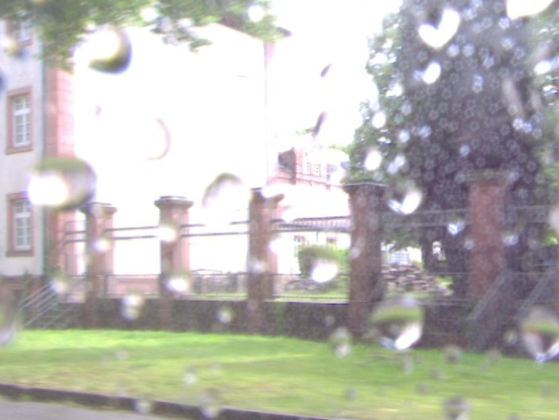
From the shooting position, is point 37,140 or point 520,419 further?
point 37,140

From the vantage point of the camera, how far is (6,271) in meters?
29.5

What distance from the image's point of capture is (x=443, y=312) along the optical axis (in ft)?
55.3

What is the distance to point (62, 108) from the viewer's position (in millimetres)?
27668

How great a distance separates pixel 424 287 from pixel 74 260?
11.8 meters

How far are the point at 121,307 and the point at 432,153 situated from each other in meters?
11.7

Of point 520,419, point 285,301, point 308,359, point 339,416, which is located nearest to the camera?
point 520,419

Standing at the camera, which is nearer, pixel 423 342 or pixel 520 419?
pixel 520 419

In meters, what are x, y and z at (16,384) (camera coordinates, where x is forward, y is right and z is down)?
(11.32, -3.38, 2.24)

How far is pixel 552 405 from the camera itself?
7.73 m

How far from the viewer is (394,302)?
18033 mm

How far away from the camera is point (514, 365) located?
498 inches

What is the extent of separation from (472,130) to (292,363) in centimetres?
692

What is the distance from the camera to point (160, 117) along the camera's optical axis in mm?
30333

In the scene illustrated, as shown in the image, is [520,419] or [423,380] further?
[423,380]

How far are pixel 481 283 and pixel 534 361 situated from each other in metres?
3.13

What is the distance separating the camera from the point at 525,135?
16.9 metres

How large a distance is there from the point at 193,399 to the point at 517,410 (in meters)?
3.72

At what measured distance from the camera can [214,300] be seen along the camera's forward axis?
2218 cm

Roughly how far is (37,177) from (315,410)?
22146mm

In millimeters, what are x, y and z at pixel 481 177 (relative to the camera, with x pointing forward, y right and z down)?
(16245, 4196, -690)

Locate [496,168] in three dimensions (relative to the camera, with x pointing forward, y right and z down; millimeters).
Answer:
(17180, 4779, -935)

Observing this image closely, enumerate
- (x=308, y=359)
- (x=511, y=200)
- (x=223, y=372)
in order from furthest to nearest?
(x=511, y=200) > (x=308, y=359) > (x=223, y=372)
